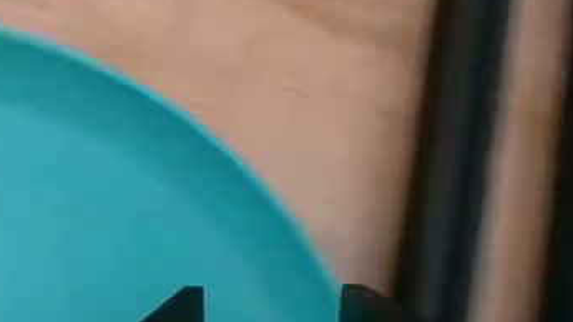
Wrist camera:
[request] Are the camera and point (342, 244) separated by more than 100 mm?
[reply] yes
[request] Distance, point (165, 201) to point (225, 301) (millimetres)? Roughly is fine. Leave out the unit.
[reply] 36
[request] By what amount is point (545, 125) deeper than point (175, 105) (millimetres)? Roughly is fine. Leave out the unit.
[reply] 34
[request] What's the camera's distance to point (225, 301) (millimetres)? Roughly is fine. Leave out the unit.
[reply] 162
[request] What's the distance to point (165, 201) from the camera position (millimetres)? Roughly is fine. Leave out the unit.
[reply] 164
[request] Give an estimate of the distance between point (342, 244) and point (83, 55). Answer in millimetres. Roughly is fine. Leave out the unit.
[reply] 103
